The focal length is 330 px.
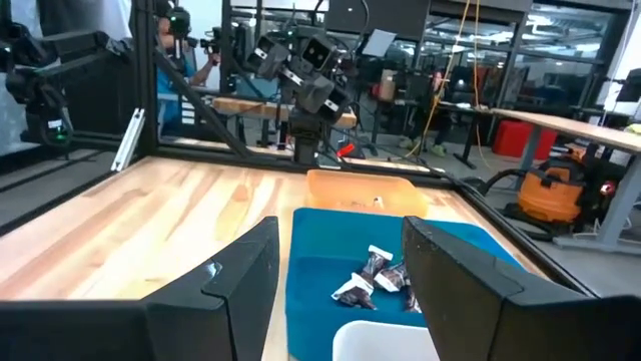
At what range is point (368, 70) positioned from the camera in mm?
3654

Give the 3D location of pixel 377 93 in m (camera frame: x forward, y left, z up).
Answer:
(3.638, -0.652, 0.945)

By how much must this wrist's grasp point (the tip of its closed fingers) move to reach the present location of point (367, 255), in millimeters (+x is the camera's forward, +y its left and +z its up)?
(333, -55, -85)

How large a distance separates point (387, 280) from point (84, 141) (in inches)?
29.38

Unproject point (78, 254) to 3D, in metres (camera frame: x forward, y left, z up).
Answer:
(0.382, 0.283, -0.089)

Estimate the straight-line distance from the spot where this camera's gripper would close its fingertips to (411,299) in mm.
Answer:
296

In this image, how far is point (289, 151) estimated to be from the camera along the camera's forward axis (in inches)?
31.84

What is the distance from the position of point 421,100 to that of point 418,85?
16.6 centimetres

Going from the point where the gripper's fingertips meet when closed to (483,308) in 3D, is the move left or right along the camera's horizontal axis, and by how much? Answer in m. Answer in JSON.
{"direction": "right", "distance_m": 0.023}

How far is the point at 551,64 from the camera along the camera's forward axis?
3874mm

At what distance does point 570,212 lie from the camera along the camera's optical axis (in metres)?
2.453

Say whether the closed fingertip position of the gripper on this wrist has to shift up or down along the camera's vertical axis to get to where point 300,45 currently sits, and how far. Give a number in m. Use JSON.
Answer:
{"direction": "up", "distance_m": 0.257}

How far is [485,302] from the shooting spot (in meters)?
0.066

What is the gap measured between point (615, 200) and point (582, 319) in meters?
3.104

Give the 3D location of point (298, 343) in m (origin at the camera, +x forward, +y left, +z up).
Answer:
(0.276, 0.017, -0.140)

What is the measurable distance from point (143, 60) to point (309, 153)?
1.312 ft

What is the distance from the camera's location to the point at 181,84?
72.2cm

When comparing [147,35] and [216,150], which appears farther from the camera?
[216,150]

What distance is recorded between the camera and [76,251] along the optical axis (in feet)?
1.271

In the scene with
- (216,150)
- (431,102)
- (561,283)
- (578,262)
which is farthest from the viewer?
(431,102)

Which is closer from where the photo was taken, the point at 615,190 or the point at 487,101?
the point at 615,190

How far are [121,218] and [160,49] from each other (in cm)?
40.0

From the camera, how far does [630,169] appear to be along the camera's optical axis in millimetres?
2240

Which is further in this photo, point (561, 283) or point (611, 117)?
point (611, 117)

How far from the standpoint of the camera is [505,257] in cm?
37.2

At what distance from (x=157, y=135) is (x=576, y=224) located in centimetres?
308.2

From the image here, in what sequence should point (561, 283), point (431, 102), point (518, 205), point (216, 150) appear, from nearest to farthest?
1. point (561, 283)
2. point (216, 150)
3. point (518, 205)
4. point (431, 102)
